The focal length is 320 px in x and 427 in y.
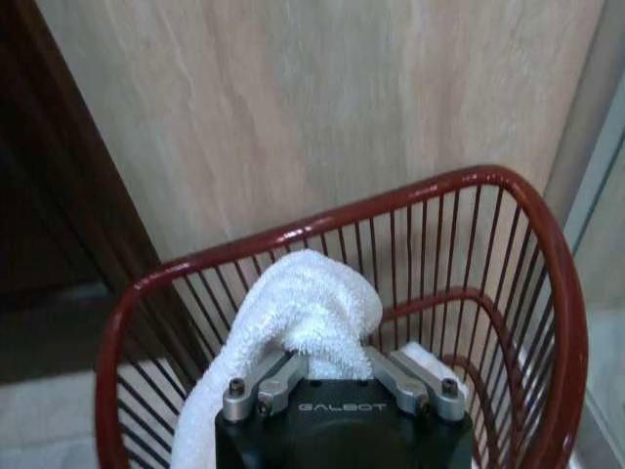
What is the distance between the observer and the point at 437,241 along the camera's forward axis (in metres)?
0.365

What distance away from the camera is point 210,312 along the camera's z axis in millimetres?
450

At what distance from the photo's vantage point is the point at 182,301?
438 mm

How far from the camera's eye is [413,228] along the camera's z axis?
1.198 ft

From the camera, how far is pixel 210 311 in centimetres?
45.0

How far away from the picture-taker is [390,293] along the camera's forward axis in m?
0.422

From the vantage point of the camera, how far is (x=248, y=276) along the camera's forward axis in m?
0.398

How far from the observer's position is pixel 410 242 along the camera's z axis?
373 mm

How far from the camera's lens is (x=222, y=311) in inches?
17.26
